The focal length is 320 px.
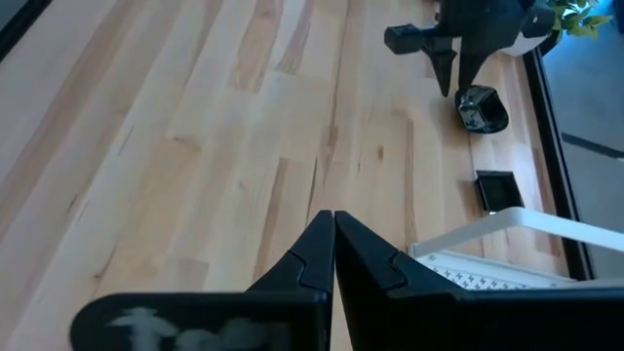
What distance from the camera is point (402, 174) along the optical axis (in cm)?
41.3

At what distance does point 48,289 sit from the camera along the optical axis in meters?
0.27

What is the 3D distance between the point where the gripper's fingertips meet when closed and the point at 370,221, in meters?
0.27

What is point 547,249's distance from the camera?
16.52 inches

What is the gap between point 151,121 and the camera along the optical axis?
0.36 m

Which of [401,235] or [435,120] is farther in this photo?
[435,120]

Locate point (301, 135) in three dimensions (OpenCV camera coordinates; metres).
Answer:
(-0.011, -0.049, 0.400)

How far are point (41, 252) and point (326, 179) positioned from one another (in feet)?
0.93

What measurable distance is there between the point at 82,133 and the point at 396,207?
0.36 metres

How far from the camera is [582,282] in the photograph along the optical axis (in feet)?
1.28

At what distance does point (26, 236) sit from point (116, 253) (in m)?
0.08

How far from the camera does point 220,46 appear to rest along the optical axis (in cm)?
42.7

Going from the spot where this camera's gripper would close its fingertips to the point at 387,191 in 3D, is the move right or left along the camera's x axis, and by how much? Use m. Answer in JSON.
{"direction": "right", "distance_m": 0.086}

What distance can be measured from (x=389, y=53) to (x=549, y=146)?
0.29 metres

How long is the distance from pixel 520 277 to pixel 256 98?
395mm

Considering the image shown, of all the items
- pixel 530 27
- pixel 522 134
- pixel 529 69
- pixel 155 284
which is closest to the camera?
pixel 155 284

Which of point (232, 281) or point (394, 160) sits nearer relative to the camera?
point (232, 281)

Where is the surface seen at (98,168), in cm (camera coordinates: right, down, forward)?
(-21.6, -0.6, 32.2)

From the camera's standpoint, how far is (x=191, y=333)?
0.113 ft

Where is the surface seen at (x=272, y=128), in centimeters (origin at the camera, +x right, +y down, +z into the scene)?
(-4.6, -5.7, 39.3)

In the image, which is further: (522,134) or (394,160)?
(522,134)

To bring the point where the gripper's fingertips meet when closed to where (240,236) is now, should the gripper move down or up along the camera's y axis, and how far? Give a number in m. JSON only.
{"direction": "down", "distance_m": 0.046}

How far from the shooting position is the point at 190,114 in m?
0.37

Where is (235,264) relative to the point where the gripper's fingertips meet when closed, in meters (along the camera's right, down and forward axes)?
(-0.085, 0.072, 0.207)

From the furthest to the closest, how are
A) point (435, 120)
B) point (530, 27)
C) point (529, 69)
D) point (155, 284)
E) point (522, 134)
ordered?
1. point (529, 69)
2. point (522, 134)
3. point (435, 120)
4. point (530, 27)
5. point (155, 284)

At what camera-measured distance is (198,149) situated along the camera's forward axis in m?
0.36

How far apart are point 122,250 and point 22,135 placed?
0.522 ft
